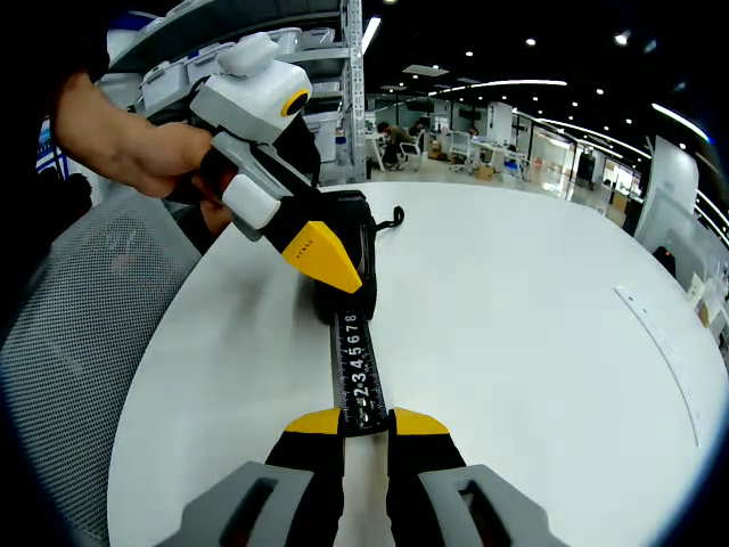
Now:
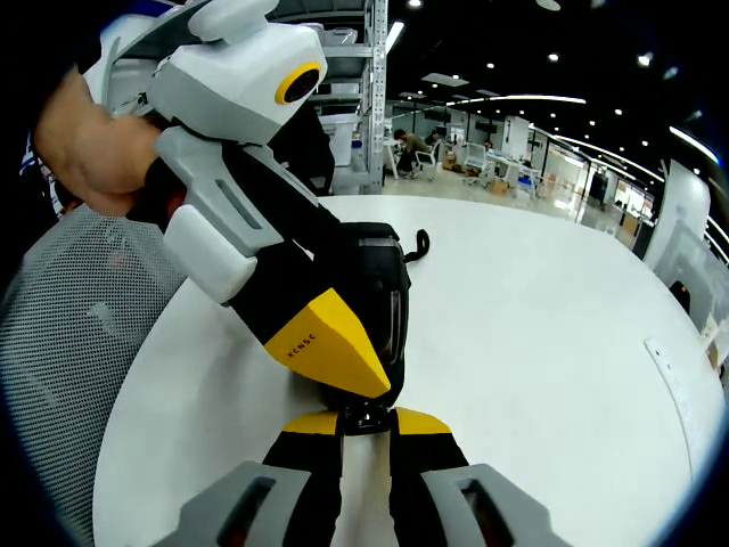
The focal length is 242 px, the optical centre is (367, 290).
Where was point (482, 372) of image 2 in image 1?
[446, 300]
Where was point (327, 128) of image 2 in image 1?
[312, 126]
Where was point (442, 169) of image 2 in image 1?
[427, 158]
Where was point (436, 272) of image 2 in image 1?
[409, 236]
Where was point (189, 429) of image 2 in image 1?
[213, 358]
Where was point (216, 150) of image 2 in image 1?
[247, 147]
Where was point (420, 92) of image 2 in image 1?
[402, 84]
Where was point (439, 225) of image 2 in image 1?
[419, 205]
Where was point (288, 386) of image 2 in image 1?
[294, 317]
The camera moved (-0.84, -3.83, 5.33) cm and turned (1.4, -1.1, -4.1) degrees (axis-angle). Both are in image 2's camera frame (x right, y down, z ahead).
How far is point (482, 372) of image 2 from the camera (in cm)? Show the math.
Match in image 1: (446, 300)
Lens distortion: too large to triangulate
Depth ≈ 14.7 cm
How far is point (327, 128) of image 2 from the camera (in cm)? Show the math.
Match in image 1: (312, 126)
Lens distortion: too large to triangulate
Depth ≈ 80.2 cm
